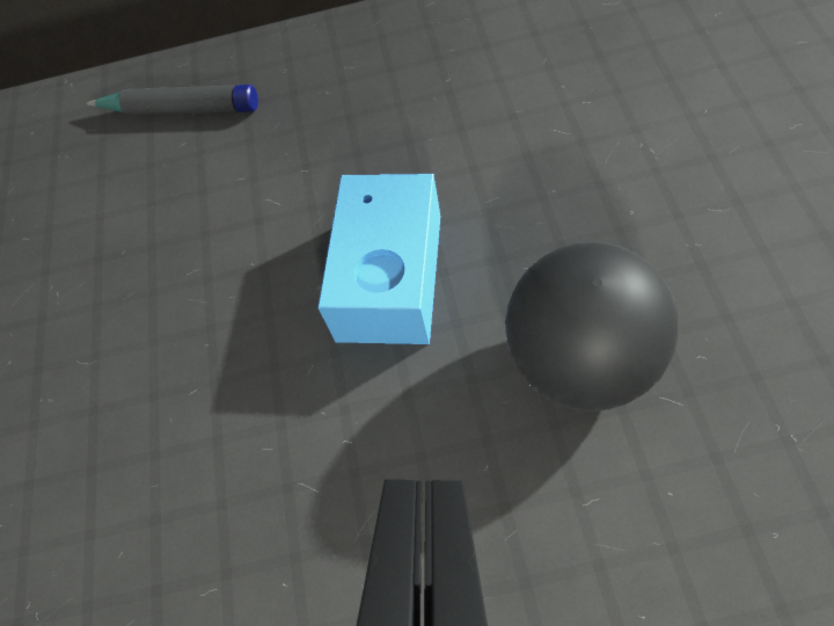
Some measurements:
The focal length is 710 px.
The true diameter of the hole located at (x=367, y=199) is 0.2 inches.
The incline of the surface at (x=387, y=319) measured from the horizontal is 90 degrees.
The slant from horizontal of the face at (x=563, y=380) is 70 degrees.
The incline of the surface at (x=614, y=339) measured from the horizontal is 37 degrees.
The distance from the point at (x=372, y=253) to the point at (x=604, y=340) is 4.5 inches.
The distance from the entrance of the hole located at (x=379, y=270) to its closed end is 0.2 inches.
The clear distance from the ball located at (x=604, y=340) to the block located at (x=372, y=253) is 1.4 inches.
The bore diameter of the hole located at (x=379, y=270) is 0.9 inches.
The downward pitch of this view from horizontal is 60 degrees.
